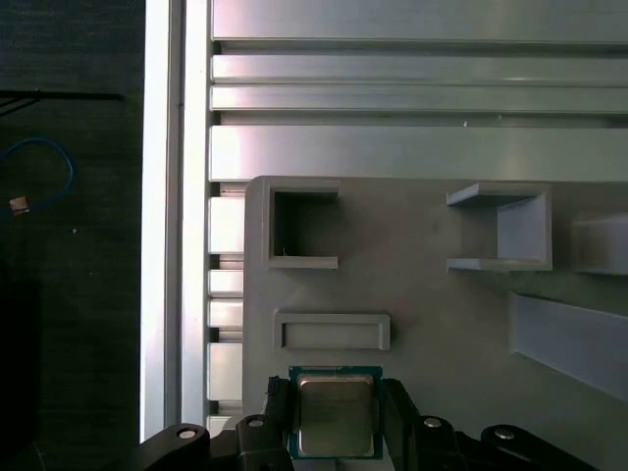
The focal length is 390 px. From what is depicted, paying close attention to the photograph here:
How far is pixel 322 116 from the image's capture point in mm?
216

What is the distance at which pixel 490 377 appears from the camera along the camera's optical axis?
205 millimetres

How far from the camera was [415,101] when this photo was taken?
0.707 ft

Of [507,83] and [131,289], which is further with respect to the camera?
[131,289]

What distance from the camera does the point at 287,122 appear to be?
216 mm

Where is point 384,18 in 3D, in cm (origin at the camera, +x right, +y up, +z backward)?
(3.9, 12.5, -21.6)

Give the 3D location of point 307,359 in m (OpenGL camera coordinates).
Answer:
(-0.004, -0.063, -0.204)

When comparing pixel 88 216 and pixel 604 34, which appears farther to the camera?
pixel 88 216

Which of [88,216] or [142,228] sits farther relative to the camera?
[88,216]

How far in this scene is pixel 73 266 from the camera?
1.050 meters

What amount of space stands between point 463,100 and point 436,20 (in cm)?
4.8

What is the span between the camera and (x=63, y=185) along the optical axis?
3.483 ft

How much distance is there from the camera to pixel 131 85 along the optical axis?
1072mm

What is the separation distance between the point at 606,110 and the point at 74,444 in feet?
4.292

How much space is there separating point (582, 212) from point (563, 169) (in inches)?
1.02

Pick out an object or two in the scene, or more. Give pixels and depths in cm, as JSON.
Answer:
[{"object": "cpu", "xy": [336, 421], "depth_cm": 14.4}, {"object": "grey holder tray", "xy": [422, 295], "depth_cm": 20.6}]

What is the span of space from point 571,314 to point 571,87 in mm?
136

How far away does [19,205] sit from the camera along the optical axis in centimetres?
105.6
